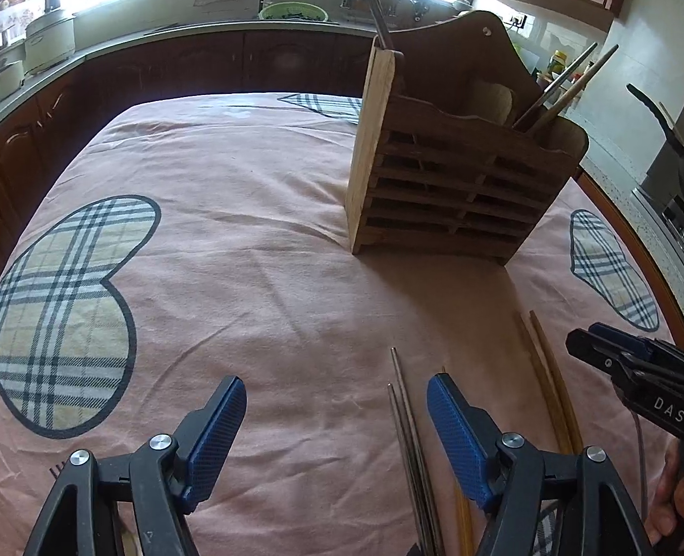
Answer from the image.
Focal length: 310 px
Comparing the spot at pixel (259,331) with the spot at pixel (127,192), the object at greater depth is the spot at pixel (127,192).
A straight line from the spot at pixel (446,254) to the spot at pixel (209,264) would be 7.0 in long.
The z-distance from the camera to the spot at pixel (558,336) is 8.2 in.
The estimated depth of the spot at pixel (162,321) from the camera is 6.3 in.
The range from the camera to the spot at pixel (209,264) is 7.6 in.
